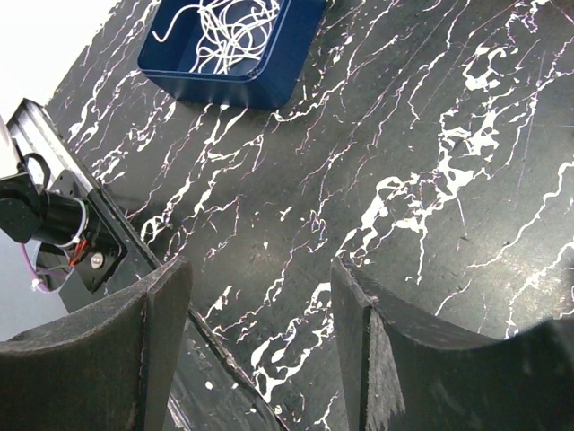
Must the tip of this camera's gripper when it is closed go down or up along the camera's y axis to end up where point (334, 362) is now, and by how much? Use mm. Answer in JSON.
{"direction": "down", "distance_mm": 97}

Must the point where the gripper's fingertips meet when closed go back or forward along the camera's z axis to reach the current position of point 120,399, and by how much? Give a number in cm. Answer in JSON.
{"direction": "back", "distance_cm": 6.7}

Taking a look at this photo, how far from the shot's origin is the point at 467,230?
29.1 cm

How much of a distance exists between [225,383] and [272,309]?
0.265 feet

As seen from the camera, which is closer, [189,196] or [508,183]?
[508,183]

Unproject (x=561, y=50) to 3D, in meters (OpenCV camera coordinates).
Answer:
(0.208, -0.124, 0.297)

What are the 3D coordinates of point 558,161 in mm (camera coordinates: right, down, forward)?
(192, -38, 277)

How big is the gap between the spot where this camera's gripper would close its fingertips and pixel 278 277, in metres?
0.21

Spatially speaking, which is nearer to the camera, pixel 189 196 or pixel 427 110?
pixel 427 110

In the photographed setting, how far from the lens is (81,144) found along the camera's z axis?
1.831 feet

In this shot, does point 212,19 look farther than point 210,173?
Yes

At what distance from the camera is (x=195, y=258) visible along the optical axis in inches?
15.83

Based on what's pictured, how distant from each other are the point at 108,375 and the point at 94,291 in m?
0.43

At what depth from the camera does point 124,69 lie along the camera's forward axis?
0.56 meters

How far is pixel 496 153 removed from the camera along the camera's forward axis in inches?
11.71

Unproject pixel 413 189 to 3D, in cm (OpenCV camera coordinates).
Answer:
(10.3, -2.1, 31.9)

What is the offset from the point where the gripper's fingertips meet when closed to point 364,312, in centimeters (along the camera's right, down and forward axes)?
(3.0, 0.4, -5.6)

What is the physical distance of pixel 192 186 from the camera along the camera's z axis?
1.418 feet

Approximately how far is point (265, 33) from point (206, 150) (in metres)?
0.15

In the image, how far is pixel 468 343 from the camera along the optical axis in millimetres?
65

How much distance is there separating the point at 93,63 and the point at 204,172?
13.18 inches

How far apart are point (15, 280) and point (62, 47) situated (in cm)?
39.5

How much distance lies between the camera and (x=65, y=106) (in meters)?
0.61

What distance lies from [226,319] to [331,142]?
193mm

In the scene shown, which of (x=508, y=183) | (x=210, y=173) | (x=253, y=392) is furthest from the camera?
(x=210, y=173)

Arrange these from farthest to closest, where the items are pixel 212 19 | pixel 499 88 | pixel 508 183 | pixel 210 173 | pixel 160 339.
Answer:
pixel 212 19
pixel 210 173
pixel 499 88
pixel 508 183
pixel 160 339

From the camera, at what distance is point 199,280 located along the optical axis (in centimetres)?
39.2
